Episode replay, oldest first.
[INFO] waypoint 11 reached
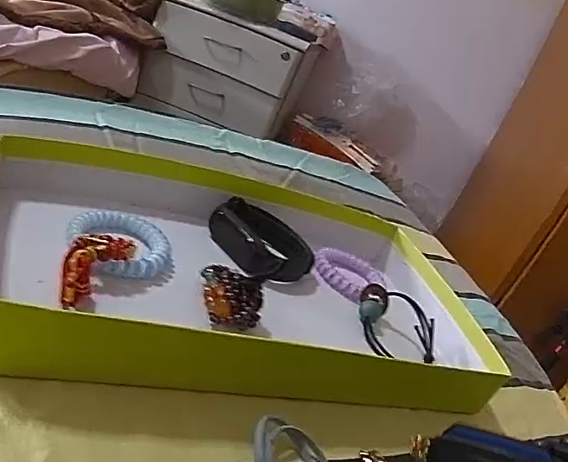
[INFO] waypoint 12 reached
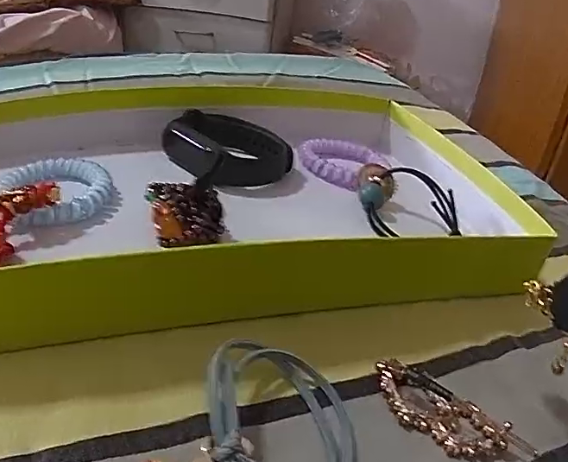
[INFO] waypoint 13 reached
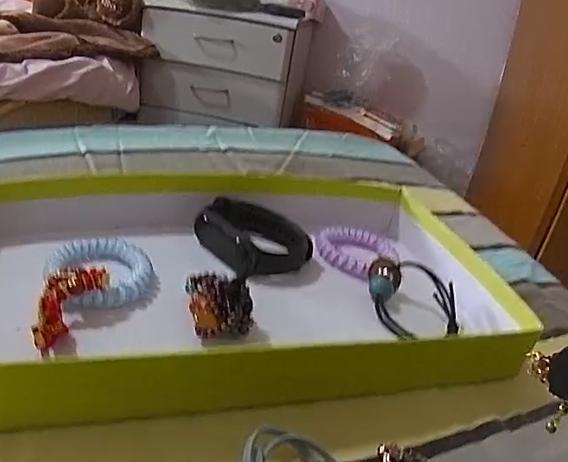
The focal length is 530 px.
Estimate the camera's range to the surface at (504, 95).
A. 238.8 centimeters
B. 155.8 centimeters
B

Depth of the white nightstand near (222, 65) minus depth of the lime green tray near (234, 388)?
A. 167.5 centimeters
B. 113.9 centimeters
B

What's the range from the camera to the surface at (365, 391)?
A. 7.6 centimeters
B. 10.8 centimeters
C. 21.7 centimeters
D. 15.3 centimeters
C

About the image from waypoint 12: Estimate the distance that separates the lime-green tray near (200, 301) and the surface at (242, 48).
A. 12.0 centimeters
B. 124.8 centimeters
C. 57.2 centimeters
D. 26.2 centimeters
B

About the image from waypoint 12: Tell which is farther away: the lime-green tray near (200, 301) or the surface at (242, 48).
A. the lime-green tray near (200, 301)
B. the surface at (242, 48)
B

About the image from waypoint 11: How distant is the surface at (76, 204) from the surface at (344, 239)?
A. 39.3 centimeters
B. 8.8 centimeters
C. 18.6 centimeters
C

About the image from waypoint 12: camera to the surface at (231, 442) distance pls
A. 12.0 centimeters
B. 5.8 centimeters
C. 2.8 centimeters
A

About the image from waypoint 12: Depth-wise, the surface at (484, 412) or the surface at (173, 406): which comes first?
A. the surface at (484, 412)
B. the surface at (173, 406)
B

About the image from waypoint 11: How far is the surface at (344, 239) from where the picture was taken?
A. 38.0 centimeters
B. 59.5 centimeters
A

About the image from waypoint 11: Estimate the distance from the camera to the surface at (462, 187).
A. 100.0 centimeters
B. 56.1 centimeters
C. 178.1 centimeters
C

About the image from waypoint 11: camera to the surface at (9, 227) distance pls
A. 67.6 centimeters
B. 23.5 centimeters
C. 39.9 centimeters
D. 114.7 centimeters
B

